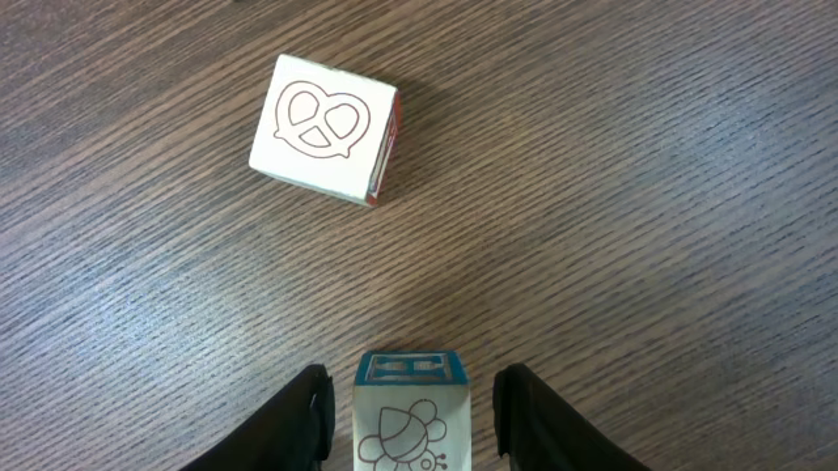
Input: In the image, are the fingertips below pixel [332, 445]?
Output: No.
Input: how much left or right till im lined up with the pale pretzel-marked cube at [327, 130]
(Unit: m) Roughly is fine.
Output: Left: 0.02 m.
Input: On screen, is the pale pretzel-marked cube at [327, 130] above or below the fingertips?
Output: Above.
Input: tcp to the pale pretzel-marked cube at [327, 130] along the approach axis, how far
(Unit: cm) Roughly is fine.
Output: 3 cm.
